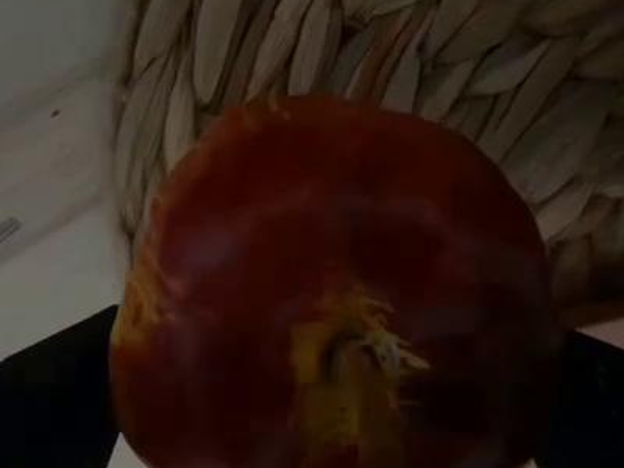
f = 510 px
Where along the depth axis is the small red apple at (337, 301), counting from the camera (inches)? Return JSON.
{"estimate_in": 2.7}
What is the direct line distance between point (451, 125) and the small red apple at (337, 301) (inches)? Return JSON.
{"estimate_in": 3.4}
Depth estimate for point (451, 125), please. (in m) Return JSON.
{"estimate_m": 0.140}
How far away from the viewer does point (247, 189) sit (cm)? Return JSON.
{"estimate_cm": 6.9}
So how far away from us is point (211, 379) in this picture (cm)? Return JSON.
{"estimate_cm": 7.1}
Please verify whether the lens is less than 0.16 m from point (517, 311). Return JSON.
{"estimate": true}
